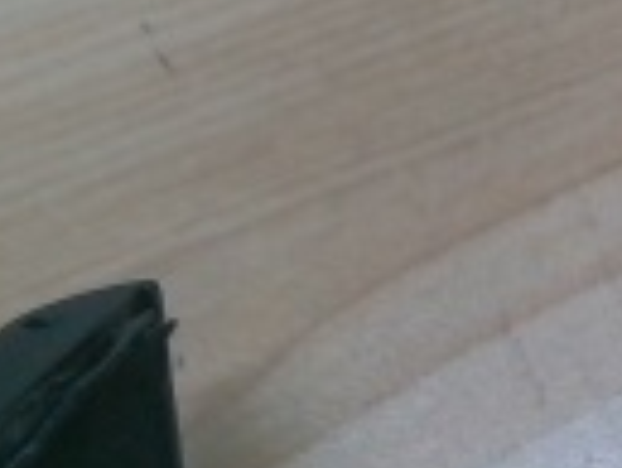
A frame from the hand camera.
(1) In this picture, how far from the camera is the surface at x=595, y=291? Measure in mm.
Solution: The depth is 105 millimeters.
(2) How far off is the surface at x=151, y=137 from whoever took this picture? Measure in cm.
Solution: The camera is 12.6 centimeters from the surface at x=151, y=137.
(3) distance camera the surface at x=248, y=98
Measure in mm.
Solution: Approximately 126 millimeters.
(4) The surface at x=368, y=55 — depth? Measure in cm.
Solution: It's roughly 12.5 centimeters from the lens.
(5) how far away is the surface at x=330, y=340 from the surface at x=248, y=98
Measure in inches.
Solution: The distance is about 1.3 inches.
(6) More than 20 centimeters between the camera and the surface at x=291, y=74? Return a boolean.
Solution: false
